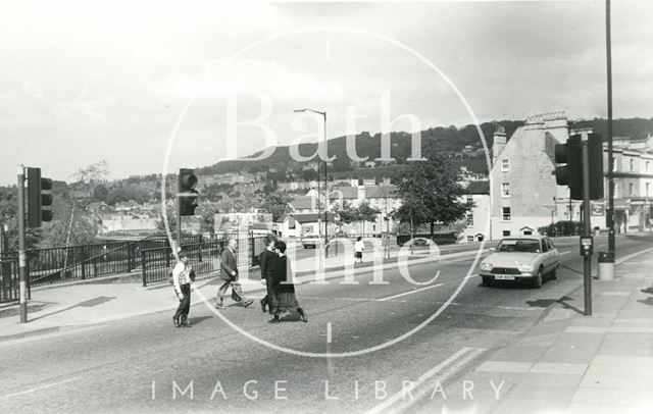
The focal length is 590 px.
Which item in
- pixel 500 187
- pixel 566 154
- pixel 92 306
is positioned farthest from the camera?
pixel 500 187

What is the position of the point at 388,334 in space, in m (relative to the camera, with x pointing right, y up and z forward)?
(1.14, -2.36, 10.83)

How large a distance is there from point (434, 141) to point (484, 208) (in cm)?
2225

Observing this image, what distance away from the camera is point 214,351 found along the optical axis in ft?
31.5

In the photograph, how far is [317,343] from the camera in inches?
398

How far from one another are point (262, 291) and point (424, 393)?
38.9 feet

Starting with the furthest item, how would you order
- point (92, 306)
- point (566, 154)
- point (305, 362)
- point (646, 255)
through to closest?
point (646, 255) → point (92, 306) → point (566, 154) → point (305, 362)

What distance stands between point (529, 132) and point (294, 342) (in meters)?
66.8

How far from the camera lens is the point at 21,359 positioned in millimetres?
9375

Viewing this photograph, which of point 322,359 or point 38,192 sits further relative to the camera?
point 38,192

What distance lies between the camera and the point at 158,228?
65375 mm

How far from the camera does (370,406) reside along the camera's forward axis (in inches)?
262

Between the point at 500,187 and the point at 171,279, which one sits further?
the point at 500,187

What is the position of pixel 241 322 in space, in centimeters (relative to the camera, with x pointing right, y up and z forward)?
(-181, -246, 1247)

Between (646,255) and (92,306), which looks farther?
(646,255)

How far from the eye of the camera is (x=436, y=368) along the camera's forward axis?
27.7ft

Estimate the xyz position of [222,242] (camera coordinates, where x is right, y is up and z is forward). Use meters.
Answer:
(-4.08, -1.39, 23.11)

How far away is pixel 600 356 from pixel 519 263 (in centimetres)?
914

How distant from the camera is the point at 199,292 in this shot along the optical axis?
1794cm

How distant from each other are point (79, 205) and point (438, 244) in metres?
37.2

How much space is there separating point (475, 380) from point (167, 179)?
2845 inches

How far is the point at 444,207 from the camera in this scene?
57344 millimetres

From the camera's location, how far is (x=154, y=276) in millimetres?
19531
